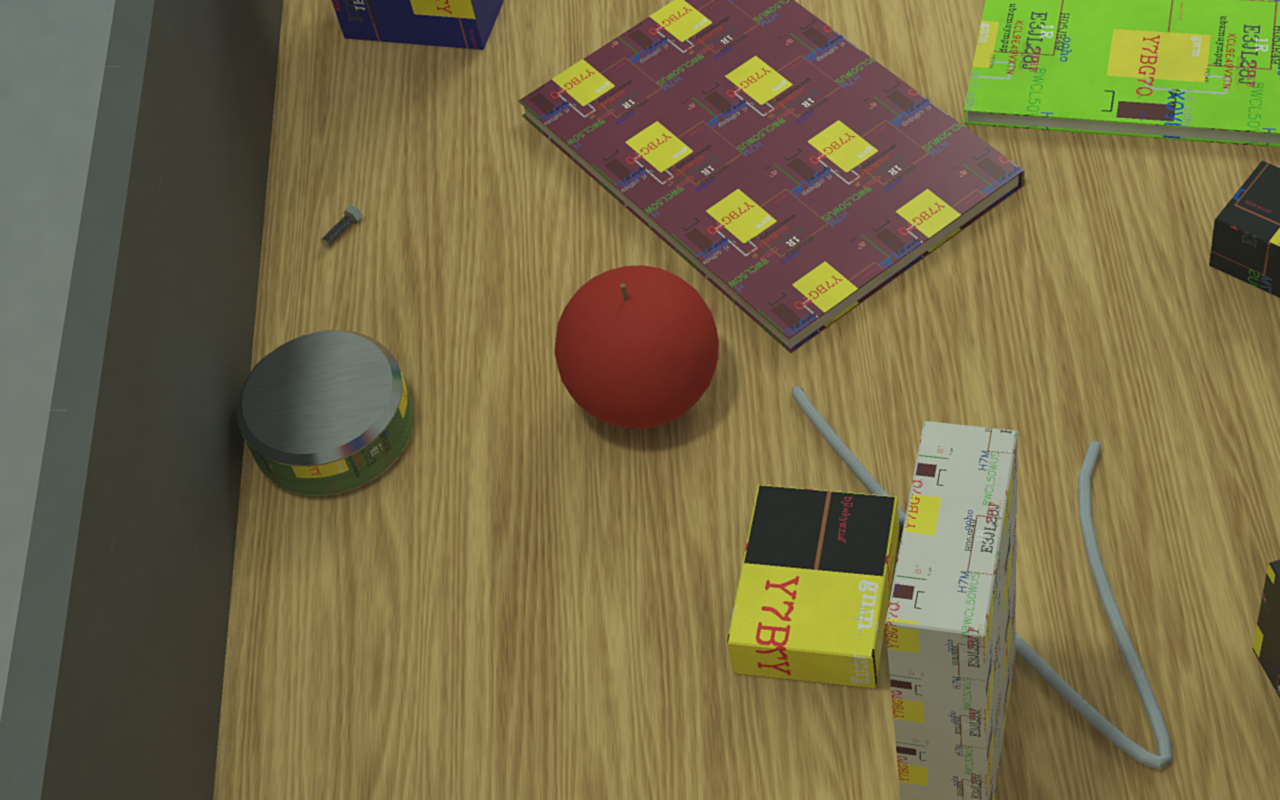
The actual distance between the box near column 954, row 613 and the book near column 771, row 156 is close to 42.9 cm.
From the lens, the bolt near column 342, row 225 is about 115.2 cm away.
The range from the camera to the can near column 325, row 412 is 103.8 cm.
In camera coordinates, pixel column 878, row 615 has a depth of 93.3 cm.
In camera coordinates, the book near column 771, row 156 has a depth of 113.0 cm.
